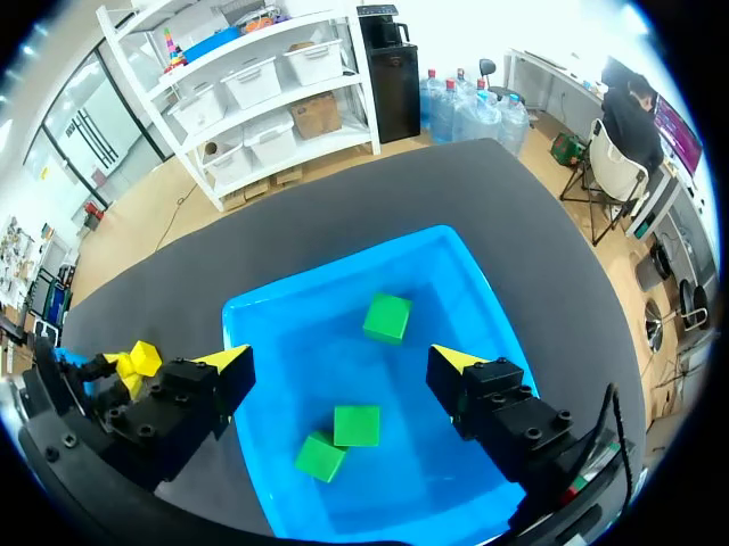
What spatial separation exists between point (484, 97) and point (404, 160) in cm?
118.7

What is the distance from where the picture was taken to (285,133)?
1.179 meters

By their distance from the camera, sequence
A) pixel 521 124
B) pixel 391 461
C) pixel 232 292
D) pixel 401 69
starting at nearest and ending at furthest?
pixel 391 461 → pixel 232 292 → pixel 521 124 → pixel 401 69

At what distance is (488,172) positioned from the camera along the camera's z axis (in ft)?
0.875

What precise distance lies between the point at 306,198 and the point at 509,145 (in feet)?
4.596

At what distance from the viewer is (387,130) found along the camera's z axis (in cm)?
140.6

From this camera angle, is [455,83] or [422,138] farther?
[422,138]

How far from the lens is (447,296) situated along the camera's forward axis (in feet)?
0.580

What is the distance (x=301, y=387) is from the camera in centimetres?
17.6

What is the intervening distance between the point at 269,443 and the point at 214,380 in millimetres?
101

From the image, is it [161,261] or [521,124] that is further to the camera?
[521,124]

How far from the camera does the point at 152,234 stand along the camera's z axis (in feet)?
5.174

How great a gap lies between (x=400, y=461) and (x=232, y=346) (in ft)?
0.495

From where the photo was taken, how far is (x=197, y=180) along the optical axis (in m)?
1.236

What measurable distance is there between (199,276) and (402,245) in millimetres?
253

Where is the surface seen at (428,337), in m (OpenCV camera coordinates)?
(0.063, 0.057, 0.181)

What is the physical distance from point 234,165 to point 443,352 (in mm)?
1522

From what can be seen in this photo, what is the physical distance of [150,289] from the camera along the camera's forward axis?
0.894 feet

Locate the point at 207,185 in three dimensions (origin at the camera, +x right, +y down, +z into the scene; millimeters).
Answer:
(-918, -516, 1293)

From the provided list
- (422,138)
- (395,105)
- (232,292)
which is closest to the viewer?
(232,292)

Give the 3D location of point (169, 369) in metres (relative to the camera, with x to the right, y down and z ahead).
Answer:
(-0.064, 0.037, 0.061)

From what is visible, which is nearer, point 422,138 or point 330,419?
point 330,419

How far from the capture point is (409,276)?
18.0 cm
